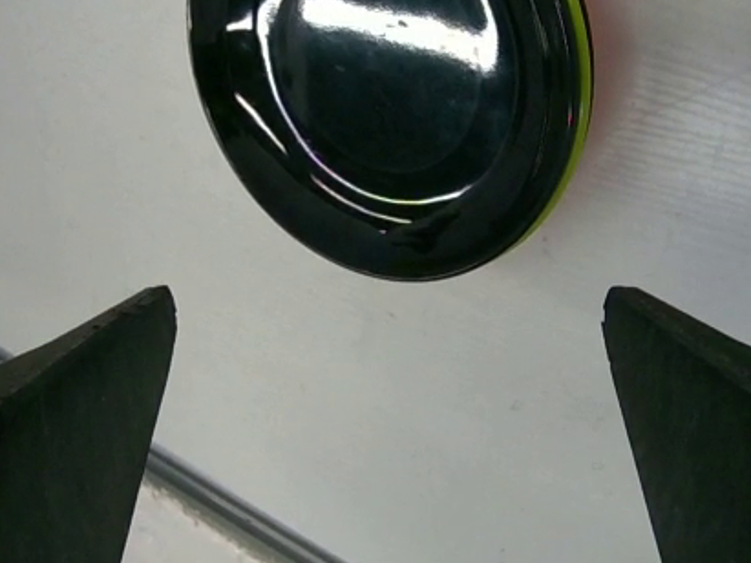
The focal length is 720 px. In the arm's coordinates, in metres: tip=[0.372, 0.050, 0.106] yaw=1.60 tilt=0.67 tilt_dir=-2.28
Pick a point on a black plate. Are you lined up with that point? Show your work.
Black plate: pixel (386, 44)
Where the gripper would land if it went straight down: (533, 169)
Offset right in the picture: about -0.055 m
Offset up in the picture: about 0.032 m
Picture right, in the arm's axes = (cos(yaw), sin(yaw)) = (cos(1.60), sin(1.60)) = (-0.029, 1.000)
Picture up, in the arm's axes = (-sin(yaw), cos(yaw)) = (-1.000, -0.029)
Move = offset right * picture right + offset up * picture up = -0.055 * (-0.029, 1.000) + 0.032 * (-1.000, -0.029) = (-0.030, -0.056) m
Goal = tip + move = (0.372, 0.050) + (-0.030, -0.056) = (0.342, -0.006) m
Length of the move = sqrt((-0.030)^2 + (-0.056)^2) = 0.064 m
Lined up (within 0.02 m)? 0.064 >= 0.02, so no
